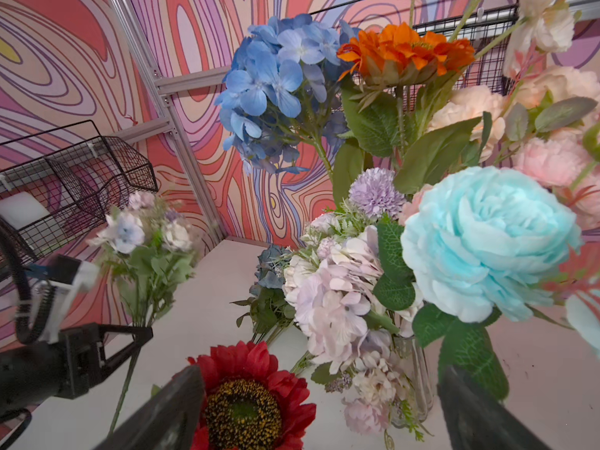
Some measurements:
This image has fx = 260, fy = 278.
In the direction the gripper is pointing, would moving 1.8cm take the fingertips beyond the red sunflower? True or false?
false

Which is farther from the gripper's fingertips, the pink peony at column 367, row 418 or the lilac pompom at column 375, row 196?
the lilac pompom

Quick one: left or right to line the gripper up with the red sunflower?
left

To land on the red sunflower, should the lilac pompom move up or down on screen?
down

